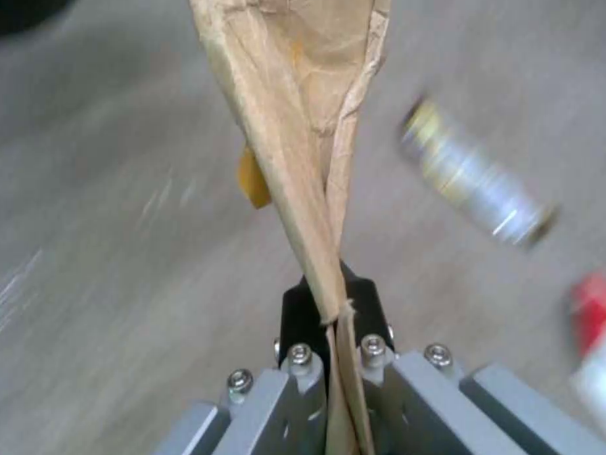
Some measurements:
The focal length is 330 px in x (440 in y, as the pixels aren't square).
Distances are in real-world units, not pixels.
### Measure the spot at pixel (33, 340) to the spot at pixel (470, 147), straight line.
19.1 inches

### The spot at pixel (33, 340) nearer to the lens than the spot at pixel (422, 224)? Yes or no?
yes

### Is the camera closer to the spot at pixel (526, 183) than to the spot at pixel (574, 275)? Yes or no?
no

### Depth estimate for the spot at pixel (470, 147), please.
16.5 inches

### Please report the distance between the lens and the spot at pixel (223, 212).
13.3 inches

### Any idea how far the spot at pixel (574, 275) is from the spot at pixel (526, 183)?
3.9 inches

